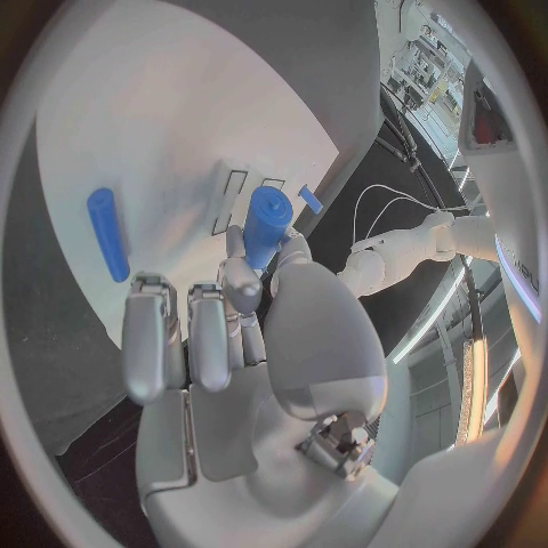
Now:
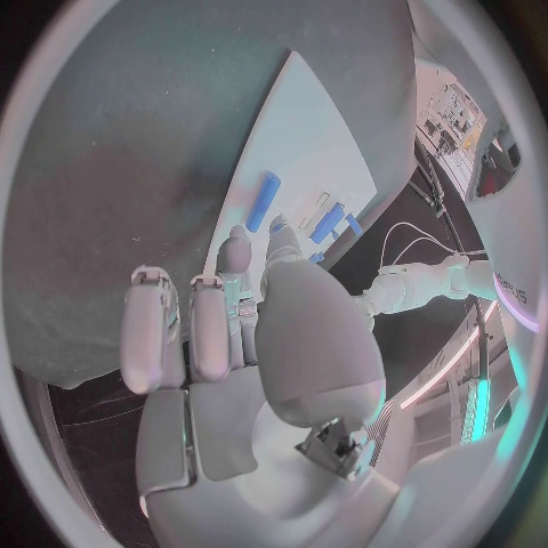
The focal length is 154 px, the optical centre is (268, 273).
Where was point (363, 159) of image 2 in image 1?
[306, 107]
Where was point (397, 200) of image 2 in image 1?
[365, 161]
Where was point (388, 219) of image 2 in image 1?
[357, 183]
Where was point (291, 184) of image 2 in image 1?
[165, 183]
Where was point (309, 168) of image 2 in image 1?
[190, 143]
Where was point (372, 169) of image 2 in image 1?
[326, 123]
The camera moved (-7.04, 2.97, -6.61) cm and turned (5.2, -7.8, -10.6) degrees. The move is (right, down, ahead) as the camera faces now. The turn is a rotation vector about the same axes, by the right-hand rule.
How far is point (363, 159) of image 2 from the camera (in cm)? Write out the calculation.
Same point in image 1: (306, 107)
Lens distortion: too large to triangulate
Estimated depth ≈ 19.0 cm
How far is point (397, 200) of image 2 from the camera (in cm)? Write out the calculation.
Same point in image 1: (365, 161)
Lens distortion: too large to triangulate
Estimated depth ≈ 57.3 cm
